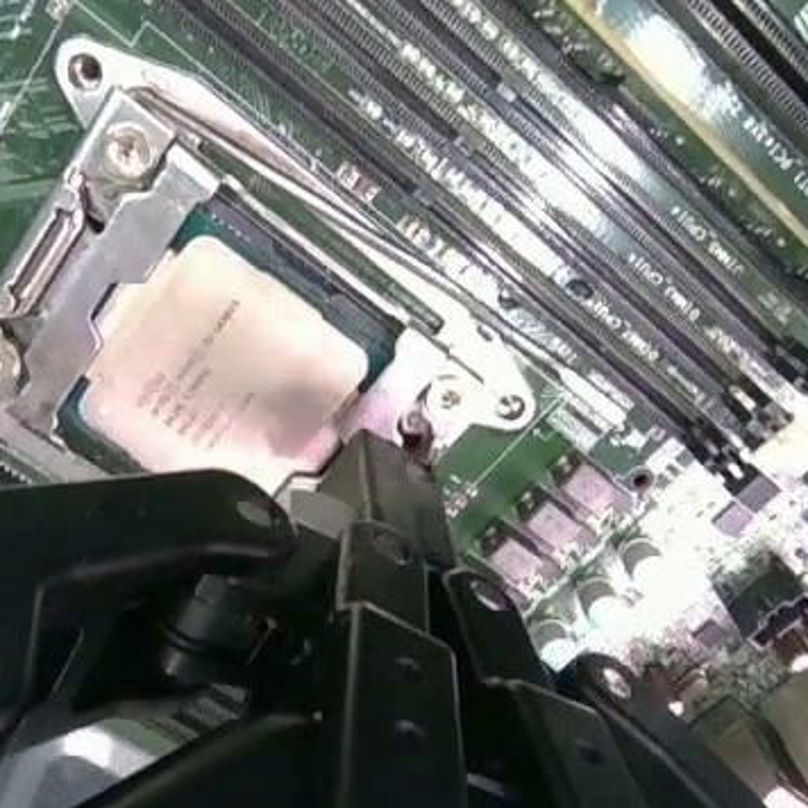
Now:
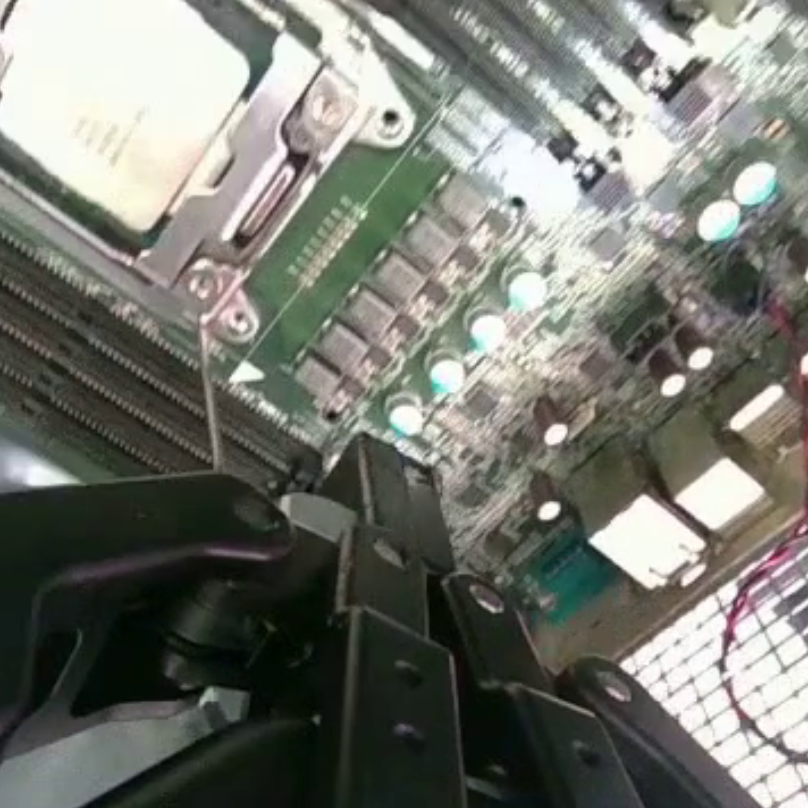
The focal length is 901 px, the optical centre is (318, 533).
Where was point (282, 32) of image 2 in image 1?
[407, 327]
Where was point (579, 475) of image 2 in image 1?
hidden
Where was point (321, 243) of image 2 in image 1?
hidden
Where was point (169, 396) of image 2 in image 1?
hidden
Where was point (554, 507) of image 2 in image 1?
hidden
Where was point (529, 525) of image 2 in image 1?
hidden
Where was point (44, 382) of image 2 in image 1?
hidden
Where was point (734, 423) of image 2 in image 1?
out of view
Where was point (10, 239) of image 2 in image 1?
hidden
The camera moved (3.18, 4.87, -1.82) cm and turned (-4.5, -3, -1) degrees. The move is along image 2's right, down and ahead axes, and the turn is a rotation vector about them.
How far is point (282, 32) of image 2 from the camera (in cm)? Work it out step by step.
Same point in image 1: (407, 327)
Lens distortion: small
Without the rotation = (407, 327) rotated by (4.5, 3, 1) degrees = (462, 251)
Shift in y = 251 - 32 = 219 px
Pixels from centre = 251 - 533 = -282 px
Depth = (focal length × move down - pixels from centre × move ahead) / shift = (901 × 4.87 - (-282) × (-1.82)) / 219 = (4387.87 - 513.24) / 219 = 3874.63 / 219 = 17.7 cm
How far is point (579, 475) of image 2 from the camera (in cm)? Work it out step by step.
Same point in image 1: hidden, so can't triangulate
Depth by eye ≈ 23.0 cm
